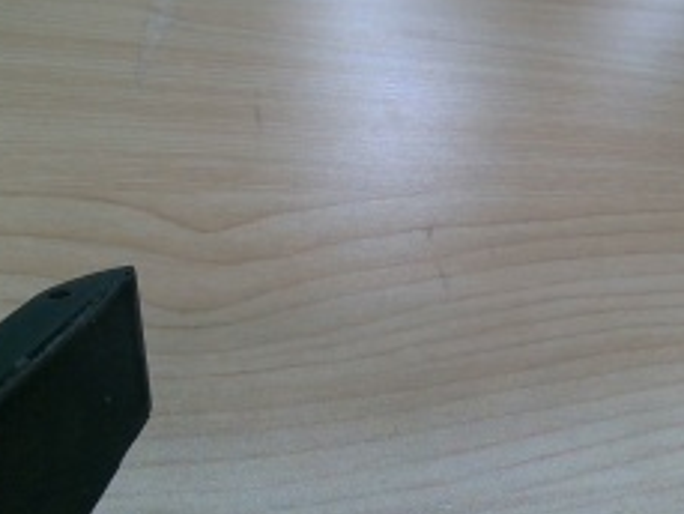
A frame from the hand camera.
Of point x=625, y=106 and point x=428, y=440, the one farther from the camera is point x=625, y=106.
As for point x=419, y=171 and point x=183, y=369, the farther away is point x=419, y=171.
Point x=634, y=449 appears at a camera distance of 13.4 cm.
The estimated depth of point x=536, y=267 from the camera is 16.9 cm.
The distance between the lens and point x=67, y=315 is 7.8 cm.
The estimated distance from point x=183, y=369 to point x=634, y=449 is 9.7 cm.
